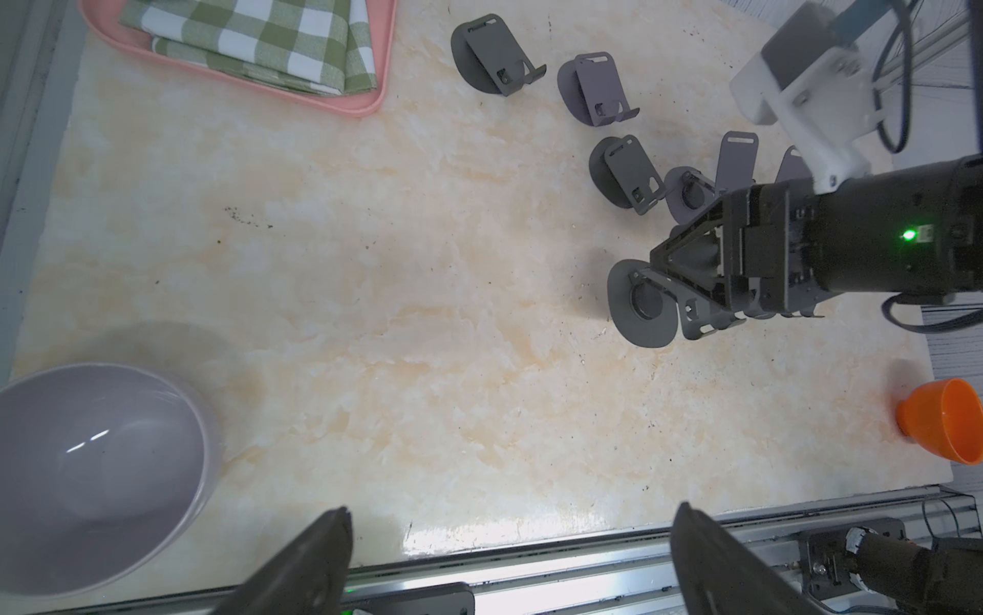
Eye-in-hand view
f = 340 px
[request] How big is the gap between the gripper tips and the lilac bowl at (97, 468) (millimetres)? No need to be exact. Write numbers in words.
[reply] Three hundred one millimetres.
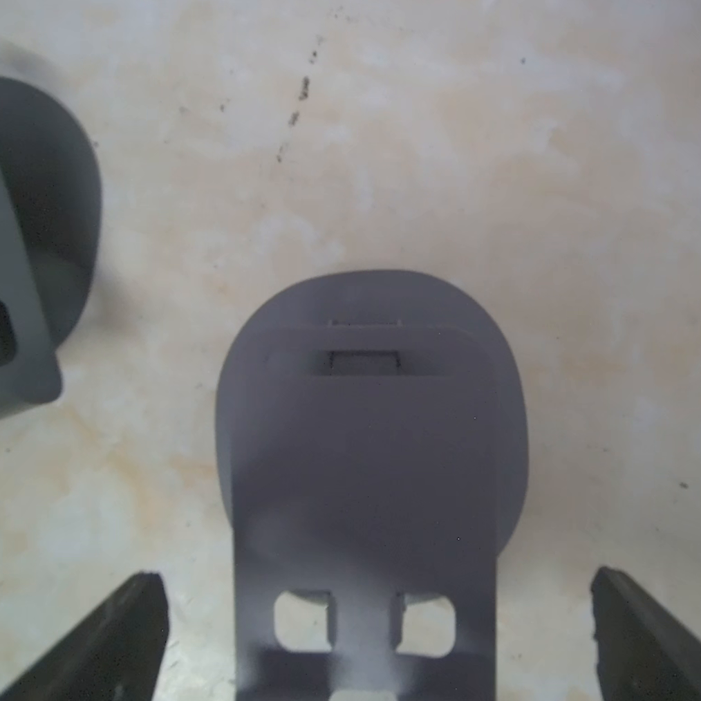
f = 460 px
[request] How big is the gap between the gripper tips and the folded phone stand at (367, 452) (millimetres)? No need to be exact. Write numbers in words.
[reply] Twenty-four millimetres.
